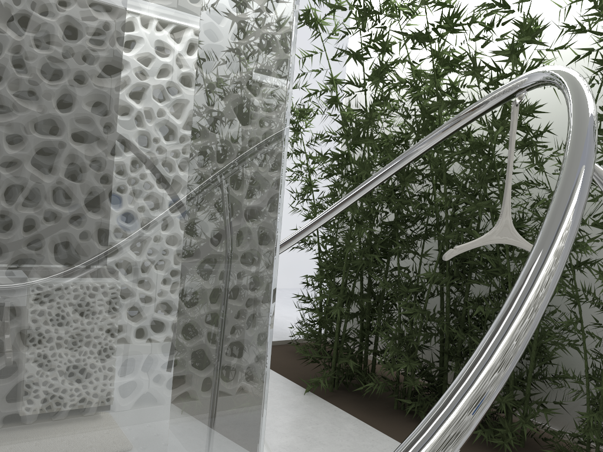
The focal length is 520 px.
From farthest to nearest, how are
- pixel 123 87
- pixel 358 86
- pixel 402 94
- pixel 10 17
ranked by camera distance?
pixel 402 94, pixel 358 86, pixel 123 87, pixel 10 17

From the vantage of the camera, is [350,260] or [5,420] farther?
[350,260]

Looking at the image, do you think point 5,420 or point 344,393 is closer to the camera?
point 5,420

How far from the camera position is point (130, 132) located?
1.39 meters

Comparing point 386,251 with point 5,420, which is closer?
point 5,420

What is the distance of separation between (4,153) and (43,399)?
0.61 m

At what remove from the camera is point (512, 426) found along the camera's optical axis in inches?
136

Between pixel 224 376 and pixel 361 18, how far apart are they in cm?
290

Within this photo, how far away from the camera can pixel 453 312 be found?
4181 millimetres

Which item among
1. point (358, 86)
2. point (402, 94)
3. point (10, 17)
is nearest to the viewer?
point (10, 17)

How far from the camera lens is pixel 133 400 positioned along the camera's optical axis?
1.44 m

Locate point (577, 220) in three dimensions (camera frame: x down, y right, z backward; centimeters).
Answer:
(-1, 49, -93)

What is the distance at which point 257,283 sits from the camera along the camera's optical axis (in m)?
1.64

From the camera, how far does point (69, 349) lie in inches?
52.6

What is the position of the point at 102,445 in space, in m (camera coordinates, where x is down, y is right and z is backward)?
(0.59, -0.53, -1.40)

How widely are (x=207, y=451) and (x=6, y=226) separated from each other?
865 millimetres

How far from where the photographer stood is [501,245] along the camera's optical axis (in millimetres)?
3835

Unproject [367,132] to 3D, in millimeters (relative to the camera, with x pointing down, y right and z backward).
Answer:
(-727, 513, -4040)

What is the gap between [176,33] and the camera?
1.44m

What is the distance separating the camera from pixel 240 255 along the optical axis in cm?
159

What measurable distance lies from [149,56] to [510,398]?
313 centimetres

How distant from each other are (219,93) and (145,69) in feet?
0.72

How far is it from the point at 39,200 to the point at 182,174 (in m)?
0.37
